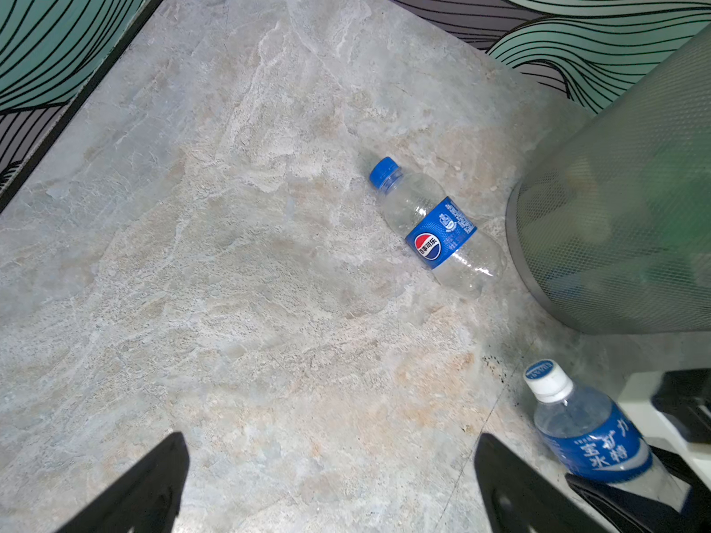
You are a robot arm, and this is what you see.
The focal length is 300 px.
The direct distance between the surface at (625, 21) and the surface at (300, 283) works out to 21.4 inches.
The surface at (371, 485) and the surface at (511, 289) are 9.8 inches apart.
The Euclidean distance from the surface at (162, 56) to the surface at (481, 443) measures 16.5 inches.
The difference in camera distance, the surface at (338, 121) minus the surface at (481, 443), is 10.3 inches.
The nearer to the camera, of the surface at (625, 21) and the surface at (162, 56), is the surface at (162, 56).
In camera coordinates, the surface at (300, 283) has a depth of 11.3 inches.
In the depth comparison of the surface at (511, 289) and the surface at (371, 485), the closer one is the surface at (371, 485).
